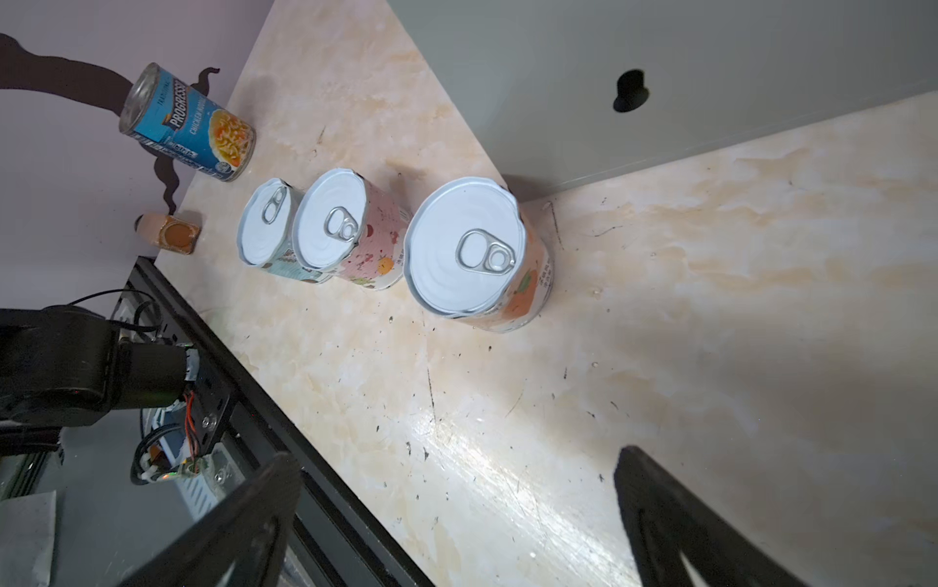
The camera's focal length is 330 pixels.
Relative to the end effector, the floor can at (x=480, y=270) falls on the right.
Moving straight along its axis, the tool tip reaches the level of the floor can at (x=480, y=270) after 9.1 centimetres.
